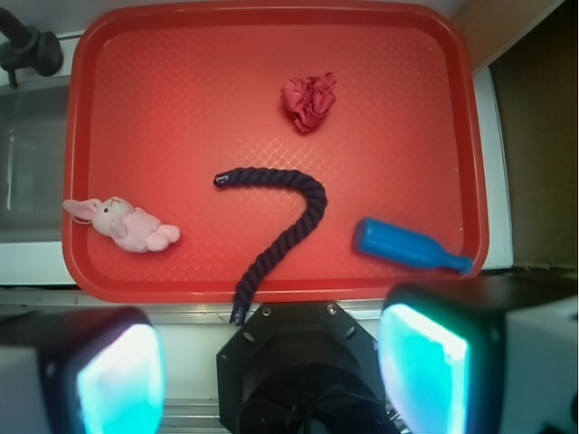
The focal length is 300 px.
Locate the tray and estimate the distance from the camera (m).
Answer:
[182,81], 0.299 m

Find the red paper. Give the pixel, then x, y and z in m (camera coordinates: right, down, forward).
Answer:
(309, 100), at (0.033, -0.115, 0.282)

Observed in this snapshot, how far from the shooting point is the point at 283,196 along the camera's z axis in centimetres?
29.3

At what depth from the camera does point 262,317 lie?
257mm

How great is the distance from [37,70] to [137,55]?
0.365ft

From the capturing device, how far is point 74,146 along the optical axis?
0.282 metres

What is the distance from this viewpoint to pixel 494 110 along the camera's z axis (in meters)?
0.309

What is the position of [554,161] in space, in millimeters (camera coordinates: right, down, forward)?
(256, -55, 249)

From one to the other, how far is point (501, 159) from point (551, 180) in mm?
61

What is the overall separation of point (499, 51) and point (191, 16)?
30.5 centimetres

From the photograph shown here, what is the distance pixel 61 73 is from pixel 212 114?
0.571ft

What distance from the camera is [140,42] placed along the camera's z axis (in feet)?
0.987

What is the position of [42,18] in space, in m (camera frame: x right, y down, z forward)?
(-0.248, -0.217, 0.281)

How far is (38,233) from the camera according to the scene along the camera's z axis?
28.7cm

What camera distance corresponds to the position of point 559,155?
0.794ft

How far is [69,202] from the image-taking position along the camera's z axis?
0.268m
